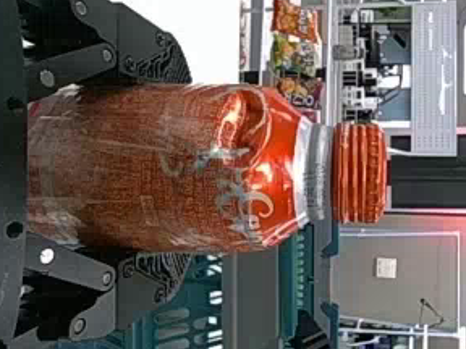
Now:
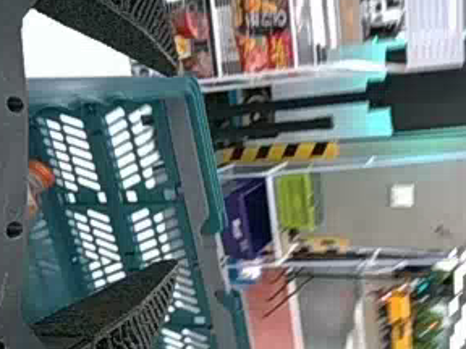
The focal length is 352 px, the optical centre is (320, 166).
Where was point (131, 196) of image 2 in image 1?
hidden
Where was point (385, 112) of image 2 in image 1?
hidden
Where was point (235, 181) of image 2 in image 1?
hidden
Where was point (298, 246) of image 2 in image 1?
hidden
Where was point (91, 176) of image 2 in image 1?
hidden
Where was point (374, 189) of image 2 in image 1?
[364, 260]
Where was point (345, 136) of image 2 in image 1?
hidden
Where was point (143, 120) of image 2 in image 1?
hidden
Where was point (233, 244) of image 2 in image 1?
hidden
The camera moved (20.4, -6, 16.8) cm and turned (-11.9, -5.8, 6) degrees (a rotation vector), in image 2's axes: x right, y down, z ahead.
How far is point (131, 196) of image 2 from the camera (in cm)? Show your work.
In image 1: hidden, so can't triangulate
Depth ≈ 42.6 cm
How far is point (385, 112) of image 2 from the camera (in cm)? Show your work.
In image 1: hidden, so can't triangulate
Depth ≈ 207.0 cm
